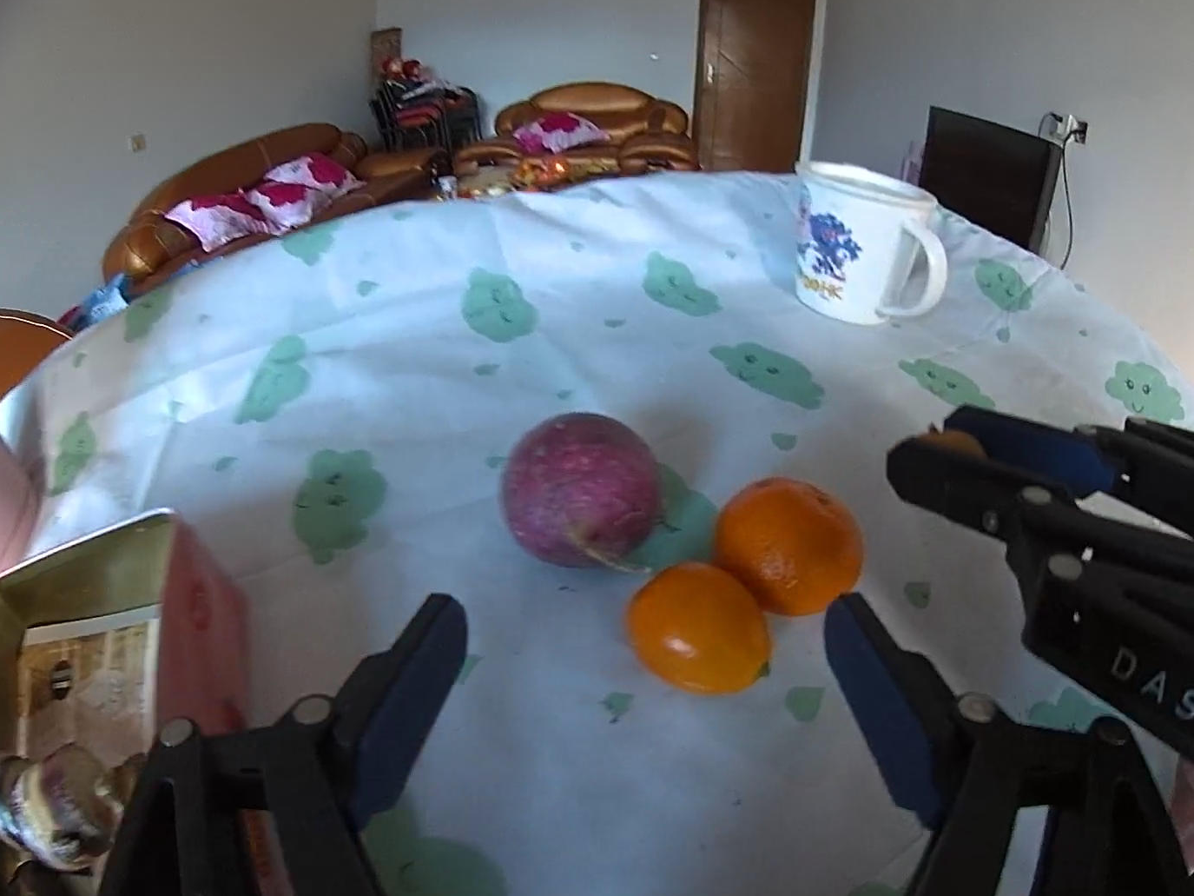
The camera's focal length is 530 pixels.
Which has the shorter real-world length, the white mug at <864, 223> or the orange at <695, 627>? Answer: The orange
The orange at <695, 627> doesn't move, so does the white mug at <864, 223> have to travel farther from the camera or closer to the camera to get to it? Answer: Closer
Quick one: in the image, is the orange at <695, 627> down or up from the white mug at <864, 223>? Answer: Down
answer left or right: which way must the white mug at <864, 223> move to be horizontally centred in the image? Answer: Left
